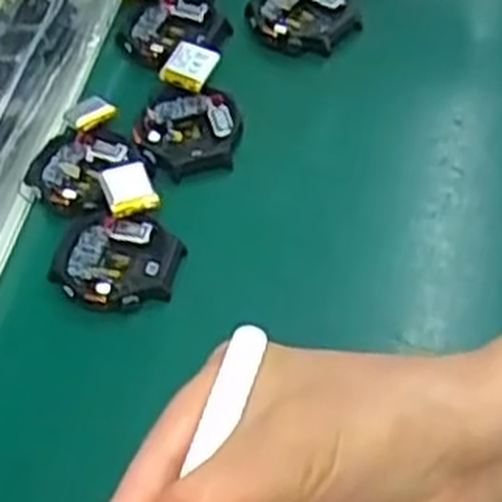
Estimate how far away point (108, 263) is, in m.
0.407
